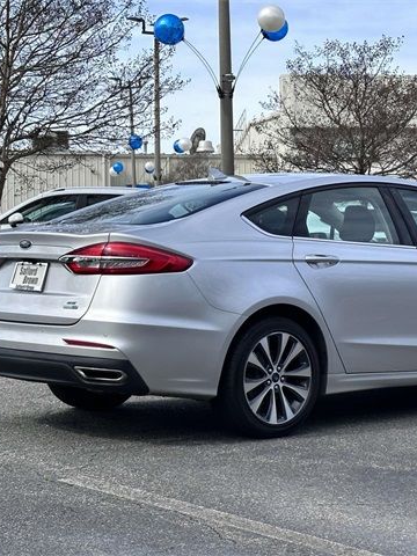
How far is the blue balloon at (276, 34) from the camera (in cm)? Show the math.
Edges: (263, 37), (288, 28)
Actual span ~ 36.1 cm
Apparent span = sqrt((288 - 263)**2 + (37 - 28)**2) = 27 px
Focal length ~ 1100 px
Depth = focal length * actual span / apparent span = 1100 * 36.1 / 27 = 1470.7 cm
